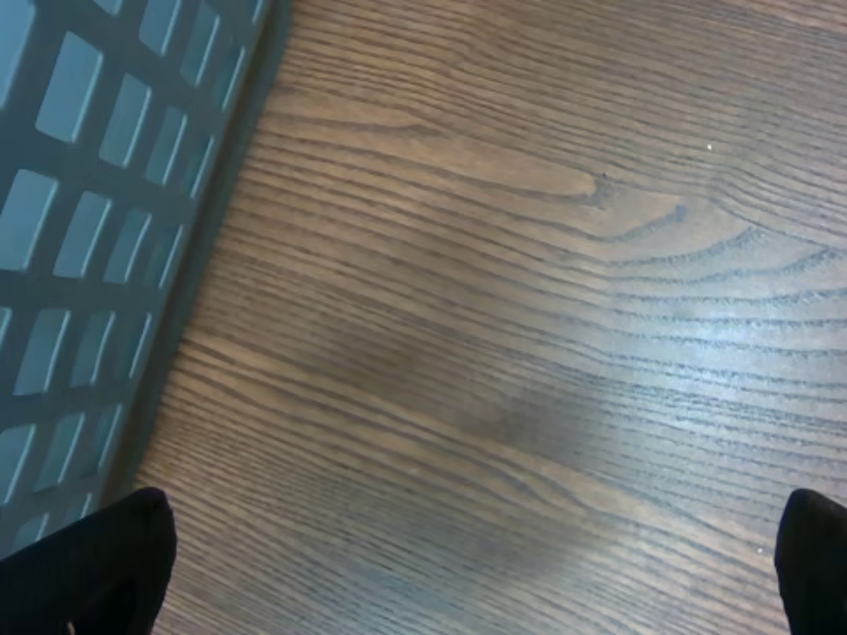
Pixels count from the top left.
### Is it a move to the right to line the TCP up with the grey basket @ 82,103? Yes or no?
No

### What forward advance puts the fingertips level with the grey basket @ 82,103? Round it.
Approximately 9 centimetres.

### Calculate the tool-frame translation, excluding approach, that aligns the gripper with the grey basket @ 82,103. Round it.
Left by 10 centimetres, then up by 6 centimetres.

